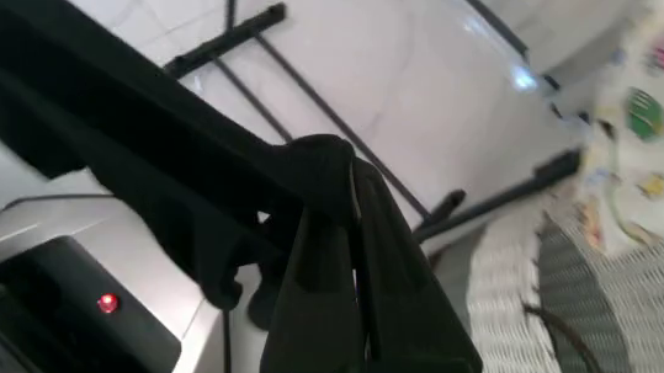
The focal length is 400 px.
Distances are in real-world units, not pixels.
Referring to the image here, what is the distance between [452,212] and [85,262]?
0.853 metres

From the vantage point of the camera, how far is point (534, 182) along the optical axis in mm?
631

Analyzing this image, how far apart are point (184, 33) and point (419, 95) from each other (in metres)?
0.679

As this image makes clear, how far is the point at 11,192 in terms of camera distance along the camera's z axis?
79.8 centimetres

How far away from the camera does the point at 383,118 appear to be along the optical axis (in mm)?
1120

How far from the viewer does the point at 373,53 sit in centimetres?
118.8

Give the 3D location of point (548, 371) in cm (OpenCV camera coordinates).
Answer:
(27.1, 23.1, 51.4)

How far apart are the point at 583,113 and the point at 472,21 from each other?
461mm

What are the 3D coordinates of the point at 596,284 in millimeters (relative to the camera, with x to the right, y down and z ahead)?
(496, 185, 771)

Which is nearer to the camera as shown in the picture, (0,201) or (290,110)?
(0,201)

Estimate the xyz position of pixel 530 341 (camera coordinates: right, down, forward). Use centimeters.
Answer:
(25.9, 20.3, 53.5)

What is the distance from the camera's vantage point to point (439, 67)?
1.237 m

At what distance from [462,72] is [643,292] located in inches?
30.86

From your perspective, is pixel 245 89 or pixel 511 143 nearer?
pixel 245 89

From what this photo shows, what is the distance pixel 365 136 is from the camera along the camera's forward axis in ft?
3.558

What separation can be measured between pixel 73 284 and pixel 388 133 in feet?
2.675

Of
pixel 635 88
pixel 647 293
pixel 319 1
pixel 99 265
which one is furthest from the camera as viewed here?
pixel 319 1

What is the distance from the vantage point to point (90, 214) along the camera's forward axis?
0.595 m

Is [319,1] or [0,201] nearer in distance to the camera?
[0,201]

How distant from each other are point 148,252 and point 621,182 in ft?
1.984

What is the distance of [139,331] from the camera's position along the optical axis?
1.861 feet

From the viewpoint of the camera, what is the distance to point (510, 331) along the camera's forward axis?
565 mm

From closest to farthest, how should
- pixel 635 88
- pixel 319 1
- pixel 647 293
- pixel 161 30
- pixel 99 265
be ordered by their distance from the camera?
pixel 635 88 < pixel 99 265 < pixel 647 293 < pixel 161 30 < pixel 319 1
